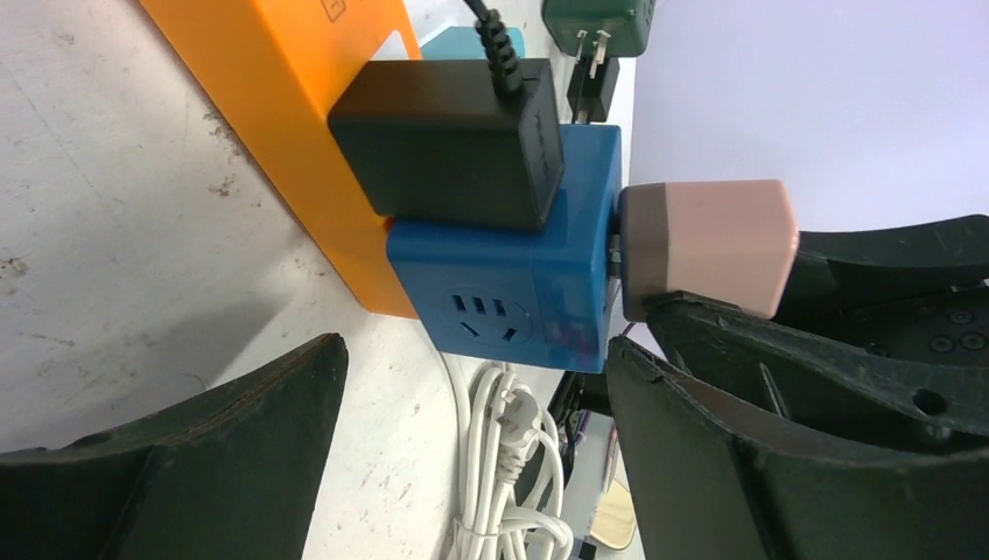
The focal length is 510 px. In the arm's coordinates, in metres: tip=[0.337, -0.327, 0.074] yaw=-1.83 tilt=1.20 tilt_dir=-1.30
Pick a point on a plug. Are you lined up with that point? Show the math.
Plug: at (455, 152)
Spot straight below the gripper: (309, 305)
Error right in the image ≈ -0.015 m (measured in the arm's xy plane; from this camera angle, the point appears right of the landing spot)
Error up in the image ≈ 0.057 m
Image right, in the arm's axes = (cos(yaw), sin(yaw)) = (cos(-1.83), sin(-1.83)) = (-0.256, -0.967)
Image up, in the arm's axes = (-sin(yaw), cos(yaw)) = (0.967, -0.256)
Move = error right × image right + error up × image up = -0.015 × (-0.256, -0.967) + 0.057 × (0.967, -0.256) = (0.059, 0.000) m
Goal = tip + move = (0.337, -0.327) + (0.059, 0.000) = (0.396, -0.327) m
Distance to move = √(0.059² + 0.000²) = 0.059 m
Lined up (within 0.02 m)? 0.059 ≥ 0.02, so no
